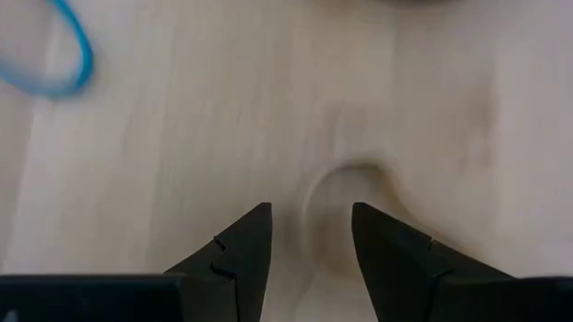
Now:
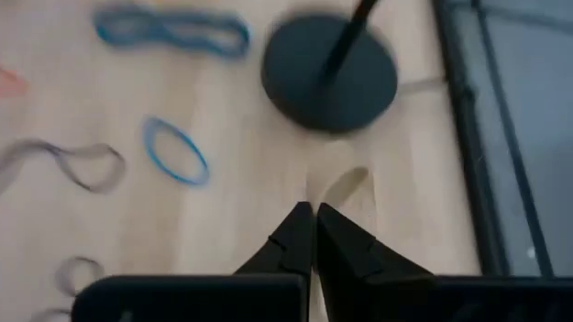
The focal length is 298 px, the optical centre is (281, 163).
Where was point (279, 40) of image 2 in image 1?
out of view
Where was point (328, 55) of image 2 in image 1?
out of view
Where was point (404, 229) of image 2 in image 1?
[556, 212]
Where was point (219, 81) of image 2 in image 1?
out of view
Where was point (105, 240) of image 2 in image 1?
out of view
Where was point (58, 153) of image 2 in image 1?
out of view
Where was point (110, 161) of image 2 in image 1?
out of view
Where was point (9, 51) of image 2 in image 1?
out of view
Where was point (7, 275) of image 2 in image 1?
out of view
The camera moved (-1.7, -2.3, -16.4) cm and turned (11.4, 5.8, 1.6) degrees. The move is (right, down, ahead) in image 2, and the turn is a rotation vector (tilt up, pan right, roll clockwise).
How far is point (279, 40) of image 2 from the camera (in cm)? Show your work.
Same point in image 1: out of view, so can't triangulate
Depth ≈ 30.8 cm
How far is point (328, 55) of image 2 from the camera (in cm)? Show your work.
Same point in image 1: out of view, so can't triangulate
Depth ≈ 31.1 cm
